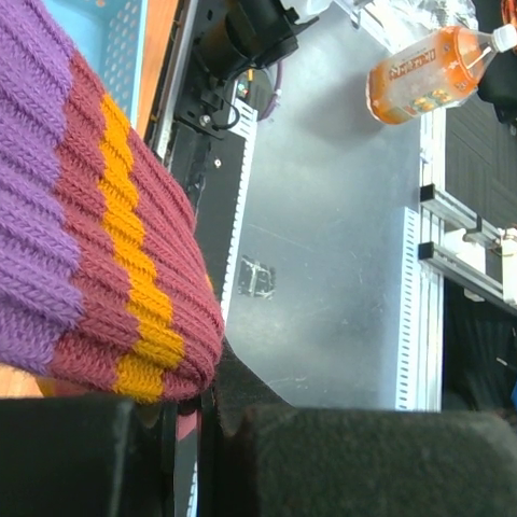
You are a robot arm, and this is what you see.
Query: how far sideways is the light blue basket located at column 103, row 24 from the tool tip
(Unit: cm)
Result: Something like 9.6 cm left.
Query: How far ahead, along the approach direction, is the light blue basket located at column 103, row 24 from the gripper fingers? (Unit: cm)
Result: The light blue basket located at column 103, row 24 is 41.0 cm ahead.
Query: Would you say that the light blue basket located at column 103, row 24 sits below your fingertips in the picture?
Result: No.
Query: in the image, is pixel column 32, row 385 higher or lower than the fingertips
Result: In the image, pixel column 32, row 385 appears lower than the fingertips.
